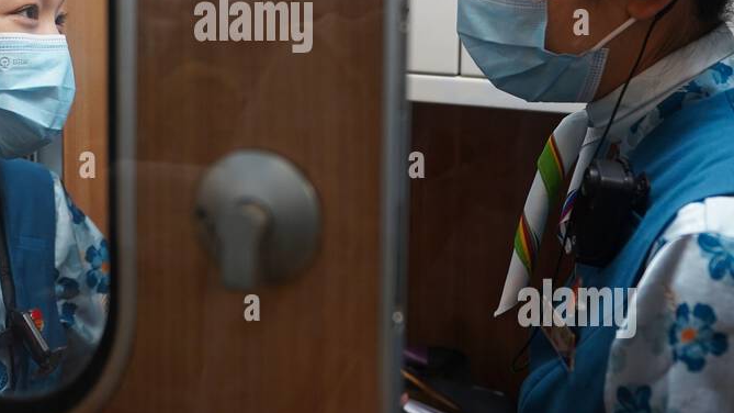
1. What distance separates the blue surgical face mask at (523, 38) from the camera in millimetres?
768 mm
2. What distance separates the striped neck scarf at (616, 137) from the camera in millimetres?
781 mm
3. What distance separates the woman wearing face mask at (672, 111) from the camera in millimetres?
784 mm
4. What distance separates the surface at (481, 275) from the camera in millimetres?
802 mm
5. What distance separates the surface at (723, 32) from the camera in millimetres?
768 mm
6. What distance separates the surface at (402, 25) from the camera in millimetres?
786 mm
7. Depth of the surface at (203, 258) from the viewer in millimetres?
848 mm
